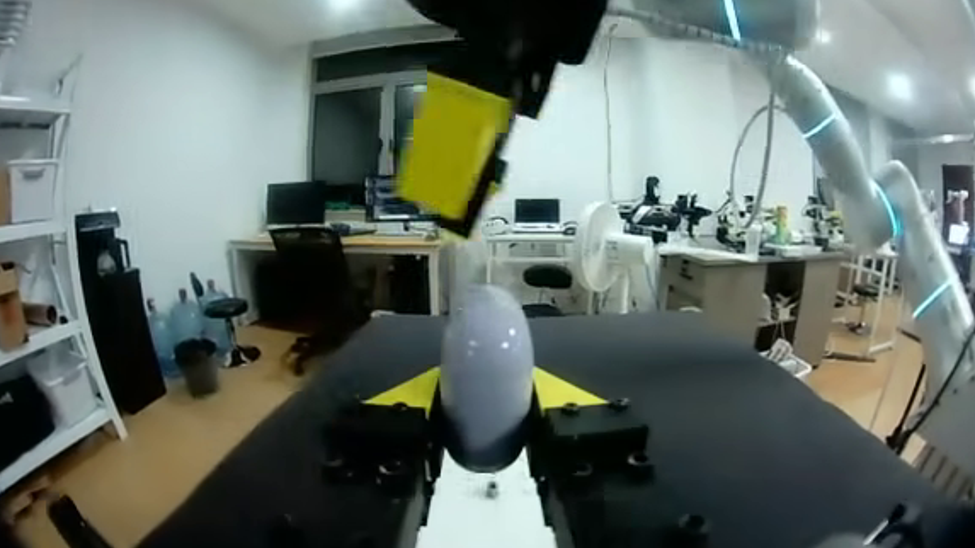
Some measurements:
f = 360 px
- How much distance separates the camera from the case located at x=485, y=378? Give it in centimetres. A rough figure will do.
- 9 cm
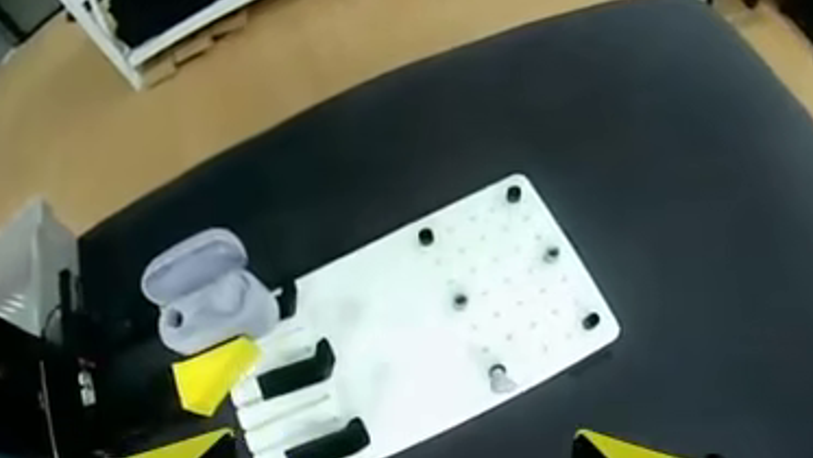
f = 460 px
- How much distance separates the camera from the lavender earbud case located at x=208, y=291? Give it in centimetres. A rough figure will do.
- 18 cm
